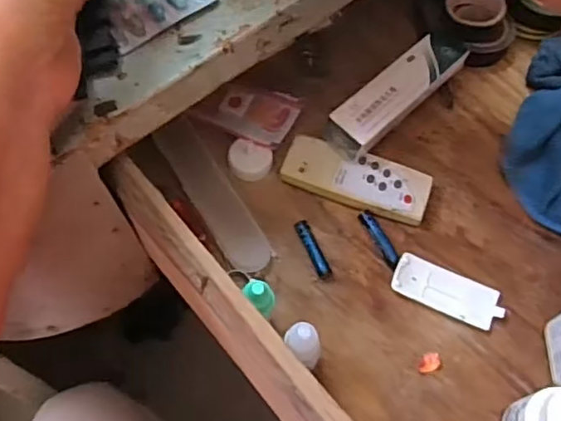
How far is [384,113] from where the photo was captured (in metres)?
0.412

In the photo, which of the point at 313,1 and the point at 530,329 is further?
the point at 530,329

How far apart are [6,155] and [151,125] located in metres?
0.093

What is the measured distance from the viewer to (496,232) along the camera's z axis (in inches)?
16.35

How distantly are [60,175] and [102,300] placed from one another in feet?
0.469

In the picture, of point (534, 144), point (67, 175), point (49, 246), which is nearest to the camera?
point (67, 175)

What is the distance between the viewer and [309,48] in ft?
1.546

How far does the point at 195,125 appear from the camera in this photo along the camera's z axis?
1.427 ft

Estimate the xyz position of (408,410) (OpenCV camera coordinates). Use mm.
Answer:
(78, 121, 363)

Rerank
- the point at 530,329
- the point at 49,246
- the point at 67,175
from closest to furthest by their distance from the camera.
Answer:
the point at 67,175
the point at 49,246
the point at 530,329

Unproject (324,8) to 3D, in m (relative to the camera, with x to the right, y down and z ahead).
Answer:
(0.026, -0.120, 0.352)

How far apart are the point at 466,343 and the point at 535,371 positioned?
0.146 feet

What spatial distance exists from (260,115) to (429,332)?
0.628 feet

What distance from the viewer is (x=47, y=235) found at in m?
0.327

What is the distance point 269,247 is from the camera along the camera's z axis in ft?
1.327

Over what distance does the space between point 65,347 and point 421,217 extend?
0.773 metres

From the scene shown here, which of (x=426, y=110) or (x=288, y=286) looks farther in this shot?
(x=426, y=110)

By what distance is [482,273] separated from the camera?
15.80 inches

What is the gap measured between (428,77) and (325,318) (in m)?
0.190

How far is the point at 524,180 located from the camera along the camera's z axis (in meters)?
0.424

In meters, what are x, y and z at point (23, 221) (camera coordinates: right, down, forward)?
(-0.114, 0.005, 0.264)

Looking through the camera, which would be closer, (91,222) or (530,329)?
(91,222)

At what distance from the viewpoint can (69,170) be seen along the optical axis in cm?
30.1
